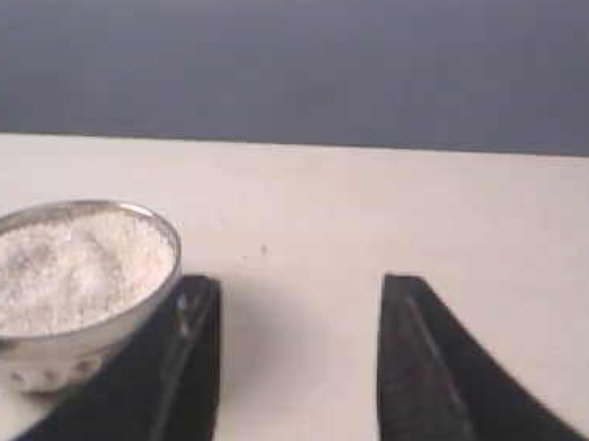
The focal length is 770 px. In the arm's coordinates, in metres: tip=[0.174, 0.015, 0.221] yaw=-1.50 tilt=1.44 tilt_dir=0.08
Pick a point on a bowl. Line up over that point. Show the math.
Bowl: pixel (49, 363)
Going straight down, the gripper lands: below the picture
Error right in the picture ≈ -0.132 m
Error up in the picture ≈ 0.203 m
Picture right, in the arm's axes = (cos(yaw), sin(yaw)) = (cos(-1.50), sin(-1.50)) = (0.071, -0.997)
Picture up, in the arm's axes = (-sin(yaw), cos(yaw)) = (0.997, 0.071)
Move = error right * picture right + error up * picture up = -0.132 * (0.071, -0.997) + 0.203 * (0.997, 0.071) = (0.193, 0.146) m
New position = tip + move = (0.174, 0.015) + (0.193, 0.146) = (0.367, 0.161) m
Distance to move = sqrt(0.193^2 + 0.146^2) = 0.242 m
Already lined up (within 0.02 m)? 0.242 >= 0.02, so no
